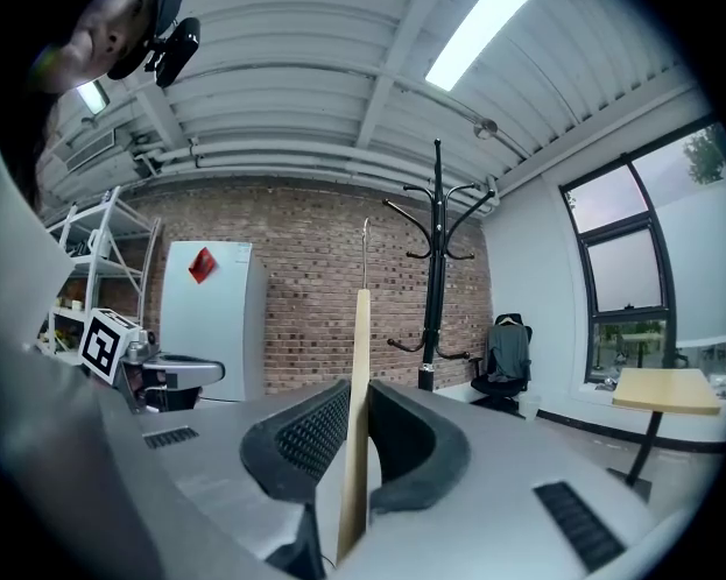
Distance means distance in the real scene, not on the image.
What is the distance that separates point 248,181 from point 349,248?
1.257 m

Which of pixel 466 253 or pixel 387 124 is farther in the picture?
pixel 466 253

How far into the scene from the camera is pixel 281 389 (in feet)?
4.260

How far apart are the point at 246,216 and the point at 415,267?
1.721 metres

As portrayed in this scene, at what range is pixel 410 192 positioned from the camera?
178.3 centimetres

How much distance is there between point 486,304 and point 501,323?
335mm

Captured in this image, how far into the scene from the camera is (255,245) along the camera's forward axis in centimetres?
137.0

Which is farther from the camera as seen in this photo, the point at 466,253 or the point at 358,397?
the point at 466,253

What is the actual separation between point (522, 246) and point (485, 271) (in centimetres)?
57.9

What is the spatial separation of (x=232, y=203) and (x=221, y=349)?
4.610 feet

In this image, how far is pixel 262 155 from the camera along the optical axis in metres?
1.223

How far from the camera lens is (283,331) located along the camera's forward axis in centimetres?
136.2

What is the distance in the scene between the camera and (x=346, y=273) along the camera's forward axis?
5.126ft

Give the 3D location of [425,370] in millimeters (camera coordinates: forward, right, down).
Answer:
(517, 200, 259)

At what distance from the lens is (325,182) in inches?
63.80

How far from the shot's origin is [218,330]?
0.720 m

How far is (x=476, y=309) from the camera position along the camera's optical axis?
195.0cm

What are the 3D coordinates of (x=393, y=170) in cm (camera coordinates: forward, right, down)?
(154.1, 30.4, -119.1)

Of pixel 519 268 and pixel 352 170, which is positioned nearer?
pixel 352 170

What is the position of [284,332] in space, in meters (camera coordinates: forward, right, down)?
(1.363, -0.644, 0.353)

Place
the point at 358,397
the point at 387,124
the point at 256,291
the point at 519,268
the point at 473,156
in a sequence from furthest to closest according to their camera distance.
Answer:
the point at 519,268
the point at 473,156
the point at 387,124
the point at 256,291
the point at 358,397

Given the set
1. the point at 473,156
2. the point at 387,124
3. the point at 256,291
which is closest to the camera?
the point at 256,291

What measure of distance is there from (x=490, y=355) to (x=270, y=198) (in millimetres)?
2910
